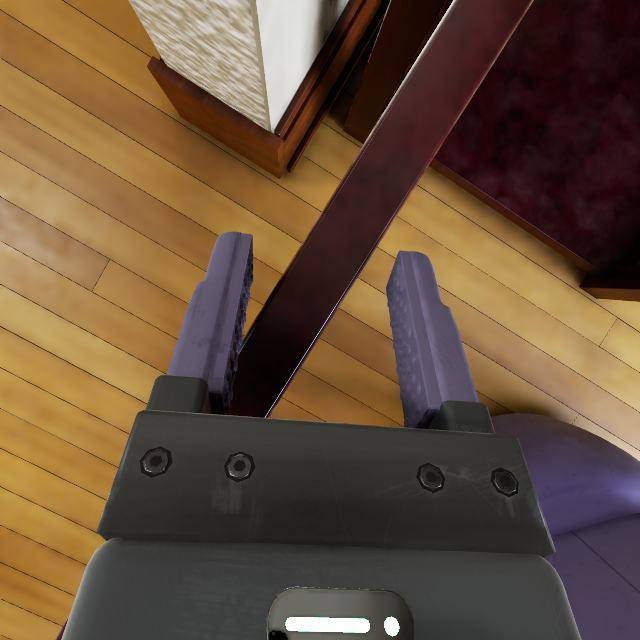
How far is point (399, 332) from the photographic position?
0.114 meters

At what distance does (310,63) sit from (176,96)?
0.576 feet

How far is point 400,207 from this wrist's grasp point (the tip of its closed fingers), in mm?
29

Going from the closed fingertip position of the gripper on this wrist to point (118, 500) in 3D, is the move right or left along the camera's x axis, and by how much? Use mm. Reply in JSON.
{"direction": "left", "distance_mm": 31}

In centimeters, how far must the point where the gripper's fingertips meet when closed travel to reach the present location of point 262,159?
48.9

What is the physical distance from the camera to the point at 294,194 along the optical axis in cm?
63.0

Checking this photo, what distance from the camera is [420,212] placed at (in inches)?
25.44

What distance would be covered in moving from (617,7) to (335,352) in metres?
0.656

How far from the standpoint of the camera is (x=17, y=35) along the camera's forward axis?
1.886 feet

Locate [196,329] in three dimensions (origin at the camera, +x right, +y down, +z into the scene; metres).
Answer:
(-0.029, 0.002, 0.093)

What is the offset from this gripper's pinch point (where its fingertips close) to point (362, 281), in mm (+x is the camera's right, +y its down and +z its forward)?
(68, -44, 522)

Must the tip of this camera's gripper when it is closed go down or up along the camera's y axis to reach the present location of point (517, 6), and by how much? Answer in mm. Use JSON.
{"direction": "up", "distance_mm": 73}

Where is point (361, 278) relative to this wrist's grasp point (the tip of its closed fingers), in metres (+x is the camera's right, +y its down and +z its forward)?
(0.066, -0.048, 0.521)

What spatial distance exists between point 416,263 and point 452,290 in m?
0.577

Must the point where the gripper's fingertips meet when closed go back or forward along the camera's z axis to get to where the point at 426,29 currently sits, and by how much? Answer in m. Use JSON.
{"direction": "forward", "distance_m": 0.207}

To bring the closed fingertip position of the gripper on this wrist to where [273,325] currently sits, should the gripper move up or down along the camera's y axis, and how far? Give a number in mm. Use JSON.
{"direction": "down", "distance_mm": 20}

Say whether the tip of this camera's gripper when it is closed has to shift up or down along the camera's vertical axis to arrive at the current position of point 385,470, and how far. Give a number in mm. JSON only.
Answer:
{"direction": "down", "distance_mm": 44}

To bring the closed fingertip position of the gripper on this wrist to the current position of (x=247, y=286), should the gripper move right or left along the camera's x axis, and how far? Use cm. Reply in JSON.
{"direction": "left", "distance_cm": 2.2}

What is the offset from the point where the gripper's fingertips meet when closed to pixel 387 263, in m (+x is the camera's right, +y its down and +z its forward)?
(0.108, -0.073, 0.522)

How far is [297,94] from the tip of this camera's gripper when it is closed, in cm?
42.3
